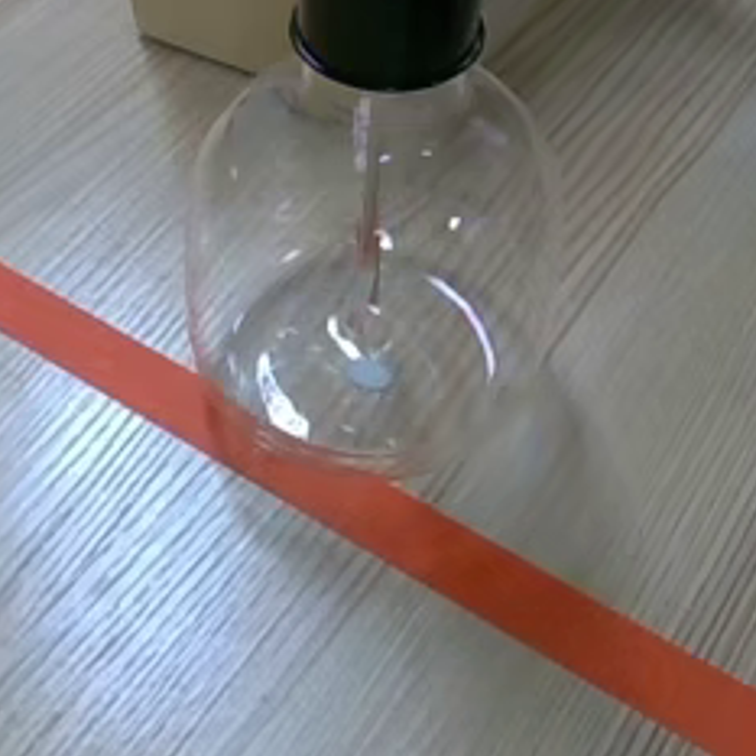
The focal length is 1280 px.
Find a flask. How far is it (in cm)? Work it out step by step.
Pixel: (371, 215)
Edge pixels: (206, 137), (536, 137)
Apparent size = 536 - 206 = 330 px
Physical size: about 7.8 cm
Distance = focal length * physical size / apparent size = 1280 * 7.8 / 330 = 30.3 cm
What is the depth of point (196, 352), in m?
0.342
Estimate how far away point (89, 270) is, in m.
0.385
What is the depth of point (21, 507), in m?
0.336
